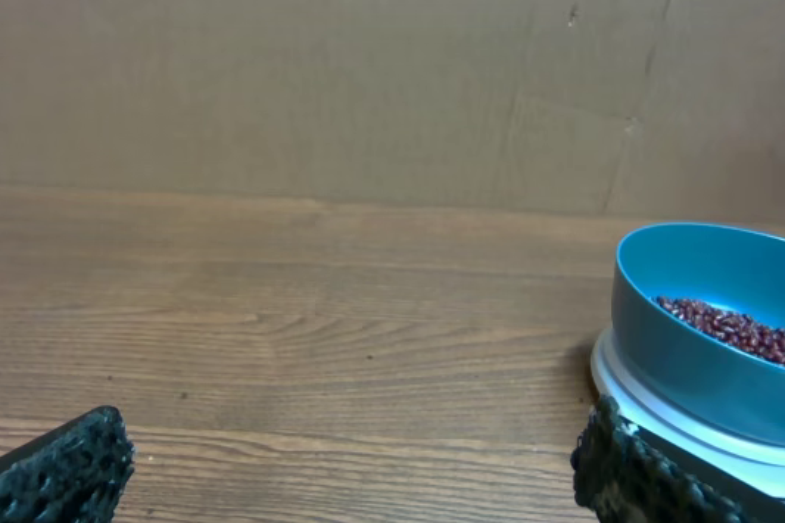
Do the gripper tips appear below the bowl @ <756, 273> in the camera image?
Yes.
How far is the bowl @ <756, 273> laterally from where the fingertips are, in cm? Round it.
It's 28 cm right.
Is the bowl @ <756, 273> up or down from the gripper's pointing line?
Move the gripper down.
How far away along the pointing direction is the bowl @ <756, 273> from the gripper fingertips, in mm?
Looks like 235 mm.
